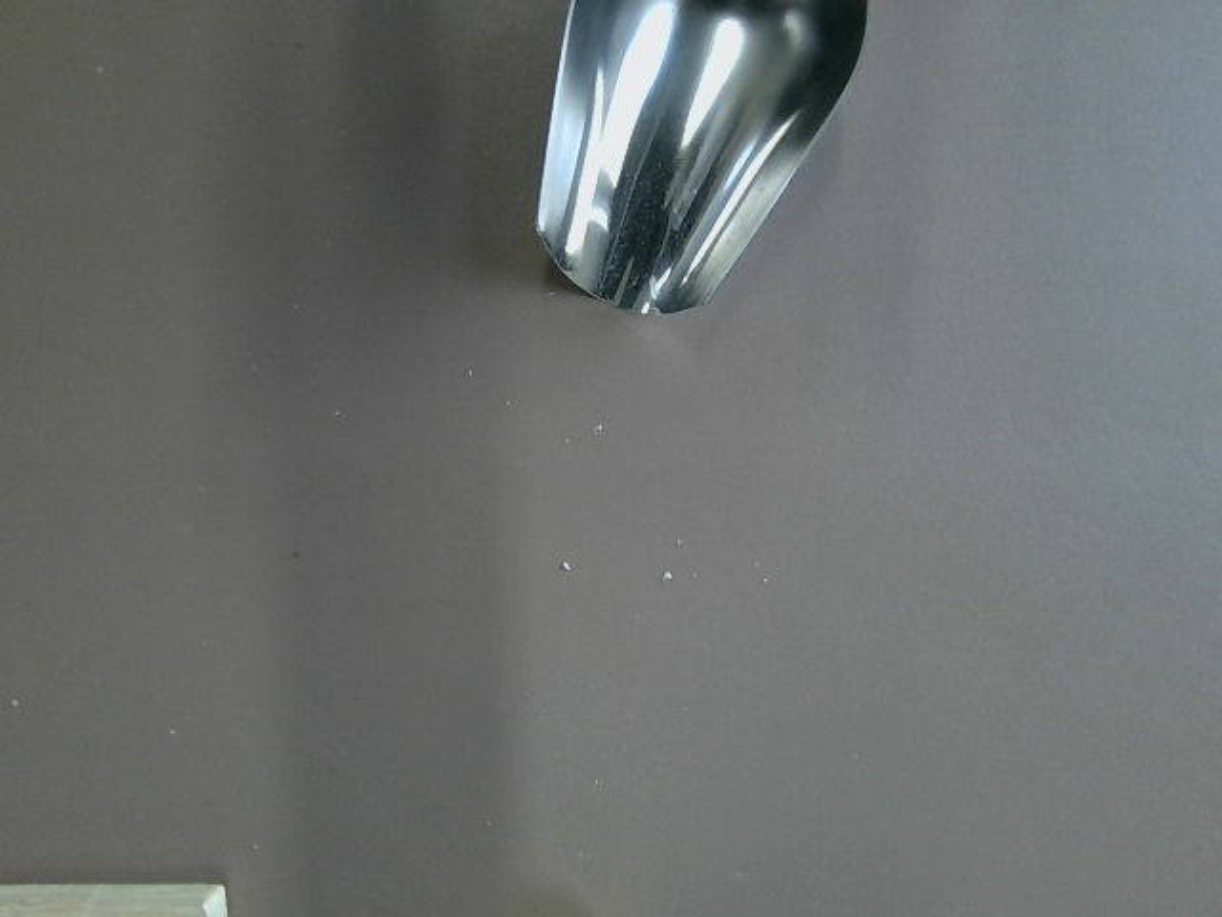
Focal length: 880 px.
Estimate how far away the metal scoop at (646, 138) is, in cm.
30.7
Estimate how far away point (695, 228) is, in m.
0.315
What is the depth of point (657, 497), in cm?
34.0
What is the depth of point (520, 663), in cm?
34.6
